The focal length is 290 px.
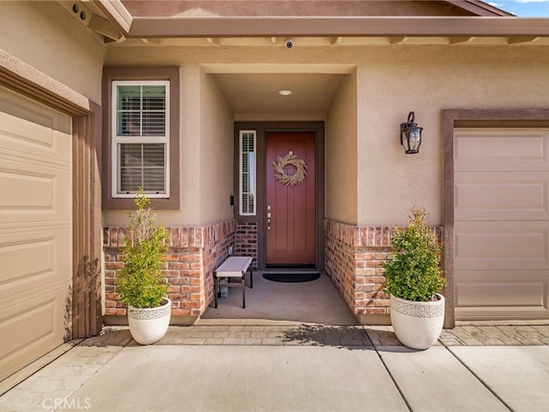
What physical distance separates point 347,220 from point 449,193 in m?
1.15

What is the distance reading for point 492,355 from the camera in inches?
94.9

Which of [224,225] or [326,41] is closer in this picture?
[326,41]

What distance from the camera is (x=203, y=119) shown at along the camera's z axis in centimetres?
335

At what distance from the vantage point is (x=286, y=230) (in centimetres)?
554

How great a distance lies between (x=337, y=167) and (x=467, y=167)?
1.64m

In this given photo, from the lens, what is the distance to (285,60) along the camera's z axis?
10.5 feet

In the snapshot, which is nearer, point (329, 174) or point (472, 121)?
point (472, 121)

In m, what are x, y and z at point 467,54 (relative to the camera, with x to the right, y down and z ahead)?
(2.09, -1.64, 3.02)

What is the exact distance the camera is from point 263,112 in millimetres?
5309

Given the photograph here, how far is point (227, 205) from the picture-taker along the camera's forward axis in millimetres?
4819

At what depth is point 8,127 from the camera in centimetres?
226

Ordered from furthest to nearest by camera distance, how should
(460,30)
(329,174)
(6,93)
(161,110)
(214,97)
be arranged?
(329,174)
(214,97)
(161,110)
(460,30)
(6,93)

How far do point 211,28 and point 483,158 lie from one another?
317 centimetres

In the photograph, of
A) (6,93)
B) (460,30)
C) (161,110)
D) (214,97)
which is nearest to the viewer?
(6,93)

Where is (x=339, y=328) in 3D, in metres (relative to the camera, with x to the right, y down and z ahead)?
(0.68, 1.29, 2.98)

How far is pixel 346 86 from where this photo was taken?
3.65m

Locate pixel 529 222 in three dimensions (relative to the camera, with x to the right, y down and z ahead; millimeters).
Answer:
(2846, 181, 3101)

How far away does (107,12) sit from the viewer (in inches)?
97.0

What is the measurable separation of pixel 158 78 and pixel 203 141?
2.62 feet

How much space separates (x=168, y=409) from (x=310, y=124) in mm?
4716

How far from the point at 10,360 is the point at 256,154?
13.8 feet

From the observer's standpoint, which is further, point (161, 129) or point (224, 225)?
point (224, 225)
